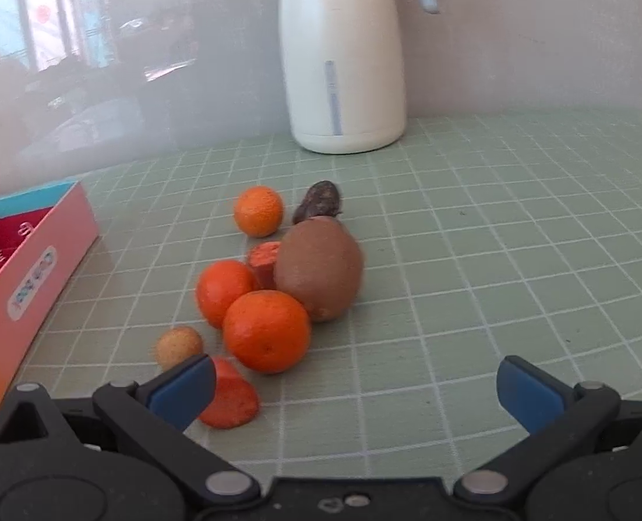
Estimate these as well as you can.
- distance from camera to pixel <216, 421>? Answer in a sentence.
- Its depth is about 188 mm.
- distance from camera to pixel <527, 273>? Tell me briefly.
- Estimated at 254 mm.
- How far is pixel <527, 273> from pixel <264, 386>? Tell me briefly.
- roughly 174 mm
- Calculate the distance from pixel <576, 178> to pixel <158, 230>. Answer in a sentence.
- My estimate is 388 mm.
